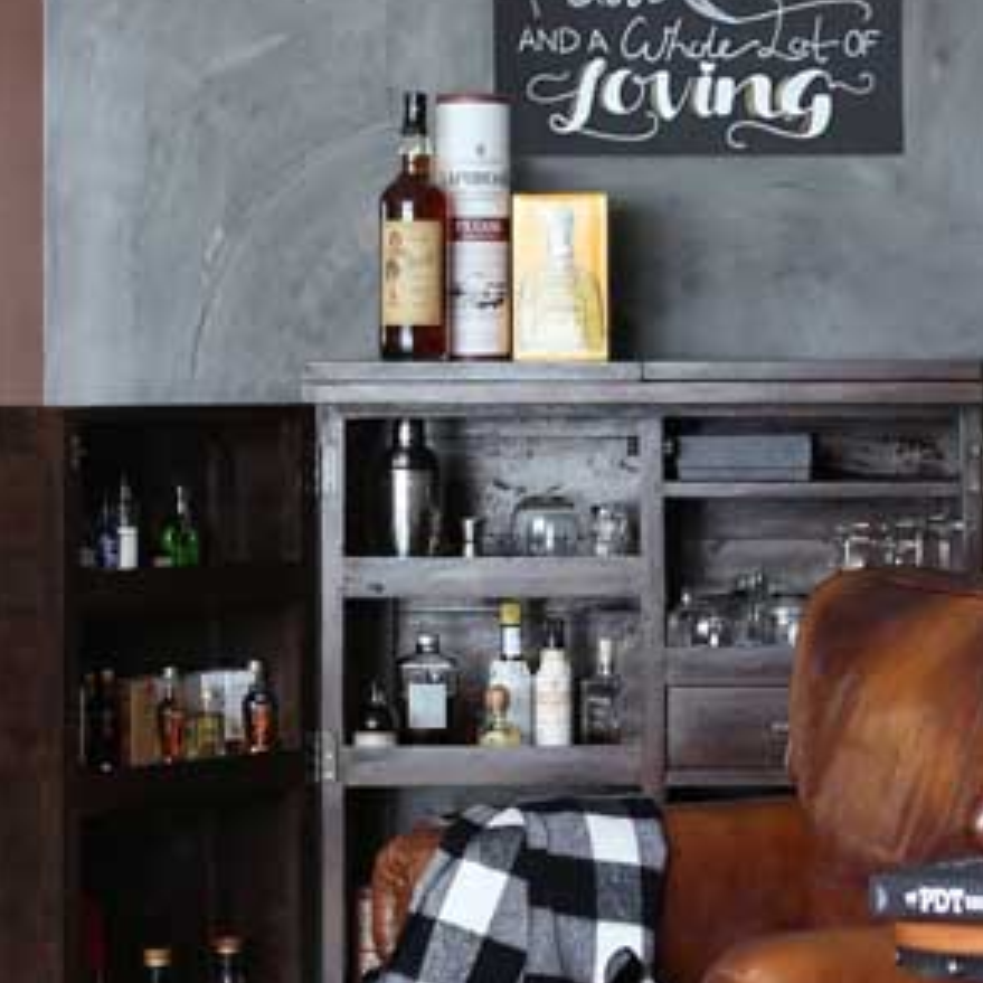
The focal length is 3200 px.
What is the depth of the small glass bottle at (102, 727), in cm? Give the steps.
Edges: (100, 667), (100, 772)
Actual size ≈ 15.1 cm
Size in the image = 772 − 667 = 105 px
Depth = focal length × actual size ÷ size in the image = 3200 × 15.1 ÷ 105 = 460.2 cm
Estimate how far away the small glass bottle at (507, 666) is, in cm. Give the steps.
Edges: (508, 602), (507, 747)
Actual size ≈ 22.2 cm
Size in the image = √((508 − 507)² + (747 − 602)²) = 145 px
Depth = focal length × actual size ÷ size in the image = 3200 × 22.2 ÷ 145 = 489.9 cm
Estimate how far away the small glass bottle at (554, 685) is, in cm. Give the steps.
Edges: (554, 619), (553, 750)
Actual size ≈ 19.6 cm
Size in the image = √((554 − 553)² + (750 − 619)²) = 131 px
Depth = focal length × actual size ÷ size in the image = 3200 × 19.6 ÷ 131 = 478.8 cm
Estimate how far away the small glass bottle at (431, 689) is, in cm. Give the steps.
Edges: (428, 634), (428, 744)
Actual size ≈ 16.7 cm
Size in the image = 744 − 634 = 110 px
Depth = focal length × actual size ÷ size in the image = 3200 × 16.7 ÷ 110 = 485.8 cm
